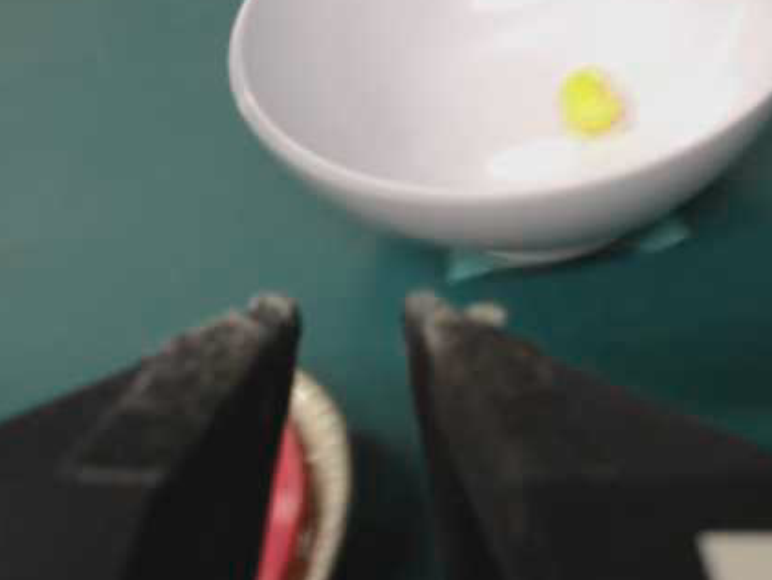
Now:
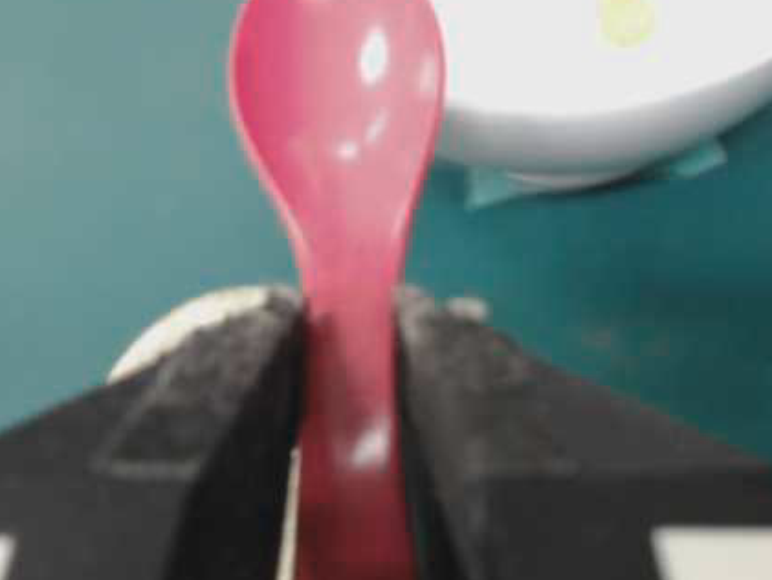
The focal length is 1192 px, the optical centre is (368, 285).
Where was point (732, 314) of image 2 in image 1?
[690, 377]
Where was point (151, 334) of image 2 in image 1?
hidden
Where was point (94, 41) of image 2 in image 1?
[114, 140]
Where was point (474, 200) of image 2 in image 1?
[454, 275]
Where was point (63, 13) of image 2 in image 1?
[87, 116]
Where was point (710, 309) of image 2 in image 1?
[670, 372]
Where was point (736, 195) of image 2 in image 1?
[697, 267]
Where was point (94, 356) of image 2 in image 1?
hidden
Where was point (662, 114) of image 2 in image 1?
[605, 193]
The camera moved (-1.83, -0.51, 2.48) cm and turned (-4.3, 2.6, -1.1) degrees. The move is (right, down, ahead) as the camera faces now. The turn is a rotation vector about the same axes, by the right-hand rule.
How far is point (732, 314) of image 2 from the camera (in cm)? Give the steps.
In image 1: (690, 377)
Lens distortion: small
Without the rotation = (690, 377) rotated by (4.3, -2.6, 1.1) degrees = (631, 292)
Parallax in x = 631 - 732 = -101 px
Pixels from centre = 631 - 368 = 263 px
Depth = (focal length × move right - pixels from centre × move ahead) / parallax = (1192 × (-1.83) - 263 × 2.48) / (-101) = (-2181.36 - 652.24) / (-101) = -2833.6 / (-101) = 28.1 cm
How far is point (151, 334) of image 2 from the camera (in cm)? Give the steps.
In image 1: hidden, so can't triangulate
Depth by eye ≈ 26.7 cm
